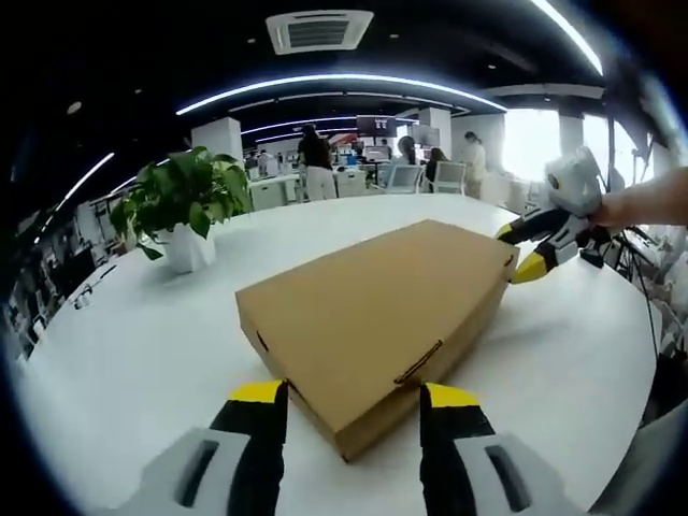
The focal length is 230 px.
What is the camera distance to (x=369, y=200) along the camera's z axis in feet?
3.04

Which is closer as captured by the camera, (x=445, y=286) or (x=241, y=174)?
(x=445, y=286)

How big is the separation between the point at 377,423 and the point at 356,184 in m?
3.02

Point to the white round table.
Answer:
(140, 344)

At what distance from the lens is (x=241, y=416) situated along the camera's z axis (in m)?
0.07

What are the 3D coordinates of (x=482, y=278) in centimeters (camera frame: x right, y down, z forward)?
(11.5, -0.1, 18.1)

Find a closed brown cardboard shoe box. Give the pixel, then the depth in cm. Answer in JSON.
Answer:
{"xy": [376, 312], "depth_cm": 14.6}

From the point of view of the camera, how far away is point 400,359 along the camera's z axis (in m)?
0.11

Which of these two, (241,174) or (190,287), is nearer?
(190,287)

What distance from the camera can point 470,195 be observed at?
3011mm

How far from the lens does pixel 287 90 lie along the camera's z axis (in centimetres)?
323.6

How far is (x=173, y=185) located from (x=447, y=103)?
605.8 cm

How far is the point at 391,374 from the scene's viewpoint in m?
0.10

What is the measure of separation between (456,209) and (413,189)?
197.3cm

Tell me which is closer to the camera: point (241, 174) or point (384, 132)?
point (241, 174)

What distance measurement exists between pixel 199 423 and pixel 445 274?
278 millimetres

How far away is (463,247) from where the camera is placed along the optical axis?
0.24 metres

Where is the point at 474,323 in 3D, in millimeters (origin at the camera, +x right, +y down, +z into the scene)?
(97, 35, 163)

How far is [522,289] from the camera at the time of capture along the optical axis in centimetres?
31.0

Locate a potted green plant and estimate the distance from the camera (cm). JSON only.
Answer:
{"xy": [183, 210], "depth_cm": 35.6}
